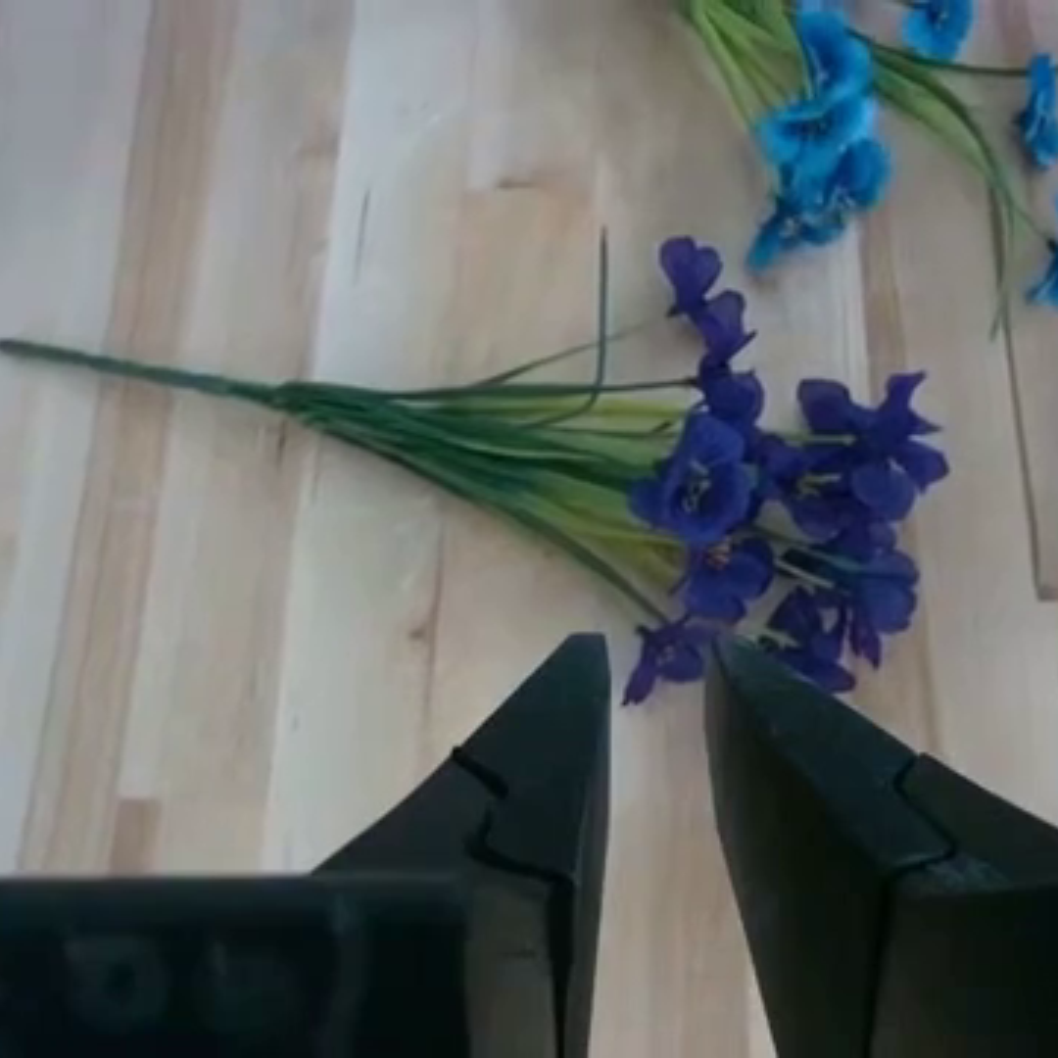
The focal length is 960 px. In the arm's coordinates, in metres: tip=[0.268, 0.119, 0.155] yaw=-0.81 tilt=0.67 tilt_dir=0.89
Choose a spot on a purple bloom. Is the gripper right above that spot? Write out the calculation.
Purple bloom: at (692, 501)
Spot straight below the gripper: (683, 767)
Error right in the picture: about 0.003 m
Error up in the picture: about 0.061 m
Picture right, in the arm's axes = (cos(yaw), sin(yaw)) = (cos(-0.81), sin(-0.81)) = (0.689, -0.724)
Picture up, in the arm's axes = (-sin(yaw), cos(yaw)) = (0.724, 0.689)
Move = error right * picture right + error up * picture up = 0.003 * (0.689, -0.724) + 0.061 * (0.724, 0.689) = (0.046, 0.040) m
New position = tip + move = (0.268, 0.119) + (0.046, 0.040) = (0.314, 0.159) m
Distance to move = sqrt(0.046^2 + 0.040^2) = 0.061 m
Lined up (within 0.02 m)? 0.061 >= 0.02, so no
